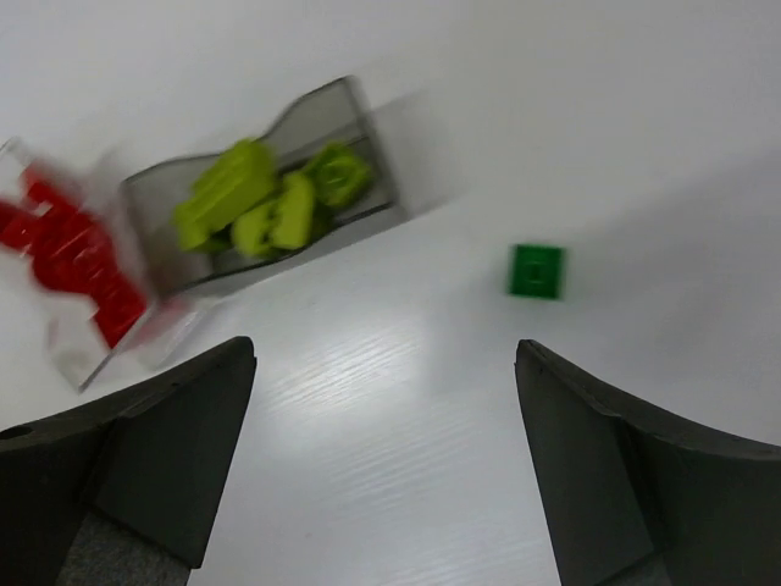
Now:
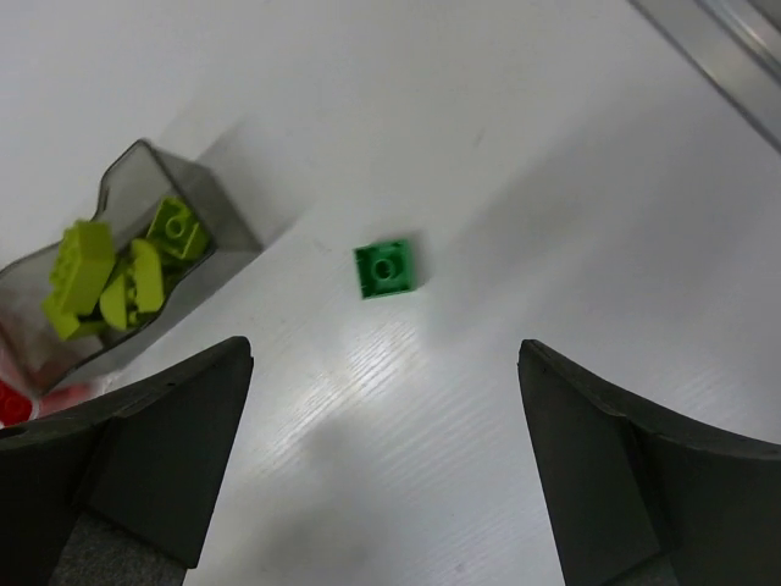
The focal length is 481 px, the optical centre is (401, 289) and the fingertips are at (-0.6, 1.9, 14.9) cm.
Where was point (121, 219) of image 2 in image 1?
[280, 148]
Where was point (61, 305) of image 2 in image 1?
[198, 216]
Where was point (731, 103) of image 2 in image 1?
out of view
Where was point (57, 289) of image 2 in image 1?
[196, 199]
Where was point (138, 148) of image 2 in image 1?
[337, 85]
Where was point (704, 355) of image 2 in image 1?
out of view
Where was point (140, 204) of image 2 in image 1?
[302, 140]
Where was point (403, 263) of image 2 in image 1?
[555, 273]
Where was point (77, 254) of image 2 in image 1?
[241, 171]
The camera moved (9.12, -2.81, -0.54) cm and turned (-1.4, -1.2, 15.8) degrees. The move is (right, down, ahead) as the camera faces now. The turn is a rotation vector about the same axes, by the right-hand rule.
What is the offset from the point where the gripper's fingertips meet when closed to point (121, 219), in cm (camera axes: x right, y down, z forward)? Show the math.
Match in image 1: (280, 148)
Lens distortion: small
Corrected for the turn = (280, 148) rotated by (1.4, 1.2, -15.8) degrees = (254, 173)
Parallax in x = 254 − 121 = 133 px
Pixels from centre = 254 − 401 = -147 px
Depth = (focal length × move right − pixels from centre × move ahead) ÷ parallax = (481 × 9.12 − (-147) × (-0.54)) ÷ 133 = (4386.72 − 79.38) ÷ 133 = 4307.34 ÷ 133 = 32.4 cm
Right of the camera ≈ -19.1 cm
Down from the camera ≈ -4.8 cm
Offset = (right, down, depth) − fingertips = (-19.1, -4.8, 32.4) − (-0.6, 1.9, 14.9) = (-18.5, -6.7, 17.5) cm
Between the fingers? no
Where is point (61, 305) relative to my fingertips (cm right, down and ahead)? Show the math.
Match in image 1: (198, 216)
Lens distortion: small
Corrected for the turn = (198, 216) rotated by (1.4, 1.2, -15.8) degrees = (195, 261)
Parallax in x = 195 − 61 = 134 px
Pixels from centre = 195 − 401 = -206 px
Depth = (focal length × move right − pixels from centre × move ahead) ÷ parallax = (481 × 9.12 − (-206) × (-0.54)) ÷ 134 = (4386.72 − 111.24) ÷ 134 = 4275.48 ÷ 134 = 31.9 cm
Right of the camera ≈ -22.9 cm
Down from the camera ≈ 1.1 cm
Offset = (right, down, depth) − fingertips = (-22.9, 1.1, 31.9) − (-0.6, 1.9, 14.9) = (-22.3, -0.8, 17.0) cm
Between the fingers? no
